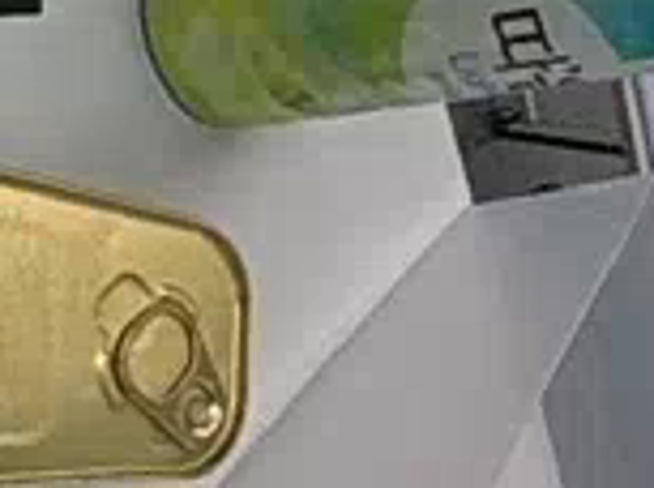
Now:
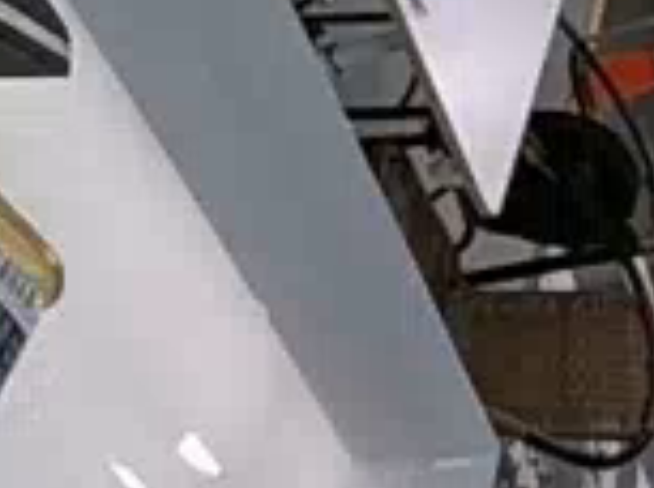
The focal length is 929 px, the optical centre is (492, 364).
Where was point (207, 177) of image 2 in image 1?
[569, 436]
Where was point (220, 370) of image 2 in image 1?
out of view
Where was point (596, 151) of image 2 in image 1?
out of view
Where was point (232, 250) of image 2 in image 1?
out of view
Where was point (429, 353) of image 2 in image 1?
out of view
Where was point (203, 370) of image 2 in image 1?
out of view
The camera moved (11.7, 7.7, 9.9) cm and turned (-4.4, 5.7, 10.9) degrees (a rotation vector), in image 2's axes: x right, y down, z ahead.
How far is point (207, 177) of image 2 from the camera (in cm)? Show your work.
In image 1: (569, 436)
Lens distortion: small
With the camera's turn undone = (569, 436) rotated by (4.4, -5.7, -10.9) degrees = (482, 358)
Shift in x = 482 - 207 = 275 px
Pixels from centre = 482 - 492 = -10 px
Depth = (focal length * move right - pixels from centre * move ahead) / shift = (929 * 11.7 - (-10) * 9.9) / 275 = (10869.3 - (-99)) / 275 = 10968.3 / 275 = 39.9 cm
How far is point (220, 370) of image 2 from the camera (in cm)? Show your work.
In image 1: out of view, so can't triangulate
Depth by eye ≈ 40.6 cm
